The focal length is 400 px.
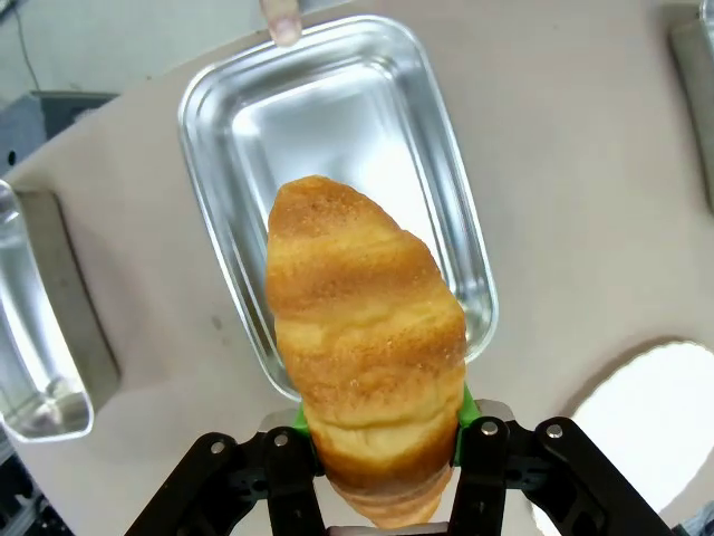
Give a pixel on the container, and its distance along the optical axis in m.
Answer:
[219,99], 0.196 m

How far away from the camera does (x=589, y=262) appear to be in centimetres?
25.3

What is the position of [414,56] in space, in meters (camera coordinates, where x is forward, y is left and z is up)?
(0.181, -0.029, 0.108)

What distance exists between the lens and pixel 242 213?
234 mm

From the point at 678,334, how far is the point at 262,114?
1.194ft

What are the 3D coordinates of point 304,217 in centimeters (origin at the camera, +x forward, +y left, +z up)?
(10.6, 1.4, 1.5)

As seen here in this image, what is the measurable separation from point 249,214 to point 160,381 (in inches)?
5.78

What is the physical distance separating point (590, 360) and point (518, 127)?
0.587 feet

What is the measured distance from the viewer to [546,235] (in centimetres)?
25.0

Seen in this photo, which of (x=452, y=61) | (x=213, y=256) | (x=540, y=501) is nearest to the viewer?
(x=540, y=501)

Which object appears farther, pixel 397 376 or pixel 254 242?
pixel 254 242

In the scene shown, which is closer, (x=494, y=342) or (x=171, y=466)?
(x=494, y=342)

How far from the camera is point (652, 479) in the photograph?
290 millimetres

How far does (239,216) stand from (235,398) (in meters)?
0.133

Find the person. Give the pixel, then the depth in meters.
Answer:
[282,21], 0.164 meters

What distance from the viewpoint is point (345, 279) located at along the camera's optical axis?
0.336ft

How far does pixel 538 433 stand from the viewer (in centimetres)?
9.7

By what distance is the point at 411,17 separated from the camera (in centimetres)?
22.0

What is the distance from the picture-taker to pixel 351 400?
10.0 centimetres

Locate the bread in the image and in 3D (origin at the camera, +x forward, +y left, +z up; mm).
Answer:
(366, 354), at (99, -2, -20)
